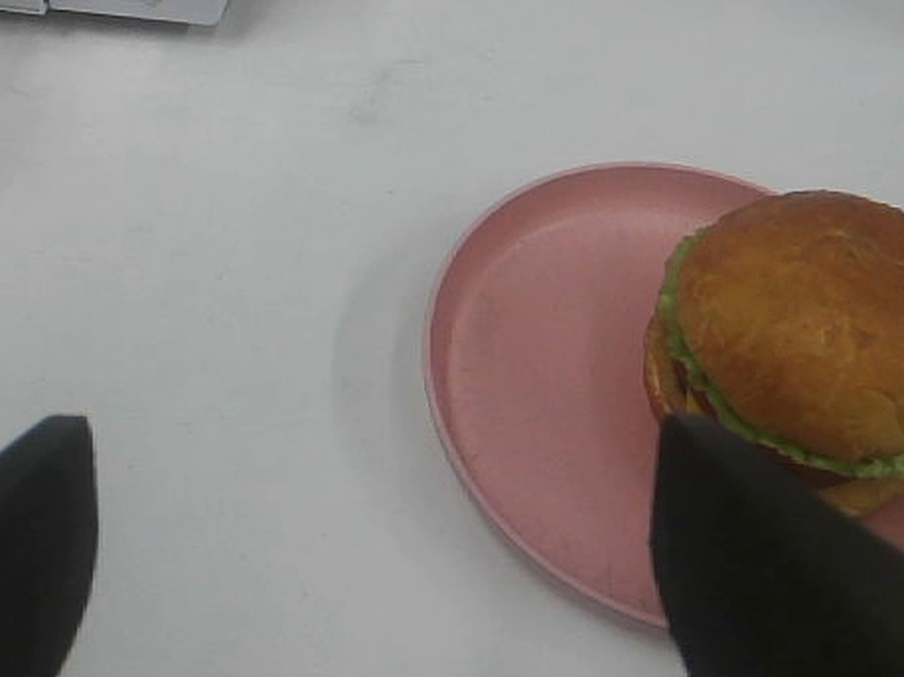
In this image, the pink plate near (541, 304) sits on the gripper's right.
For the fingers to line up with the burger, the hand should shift 0.142m right.
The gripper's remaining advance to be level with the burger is 0.173m.
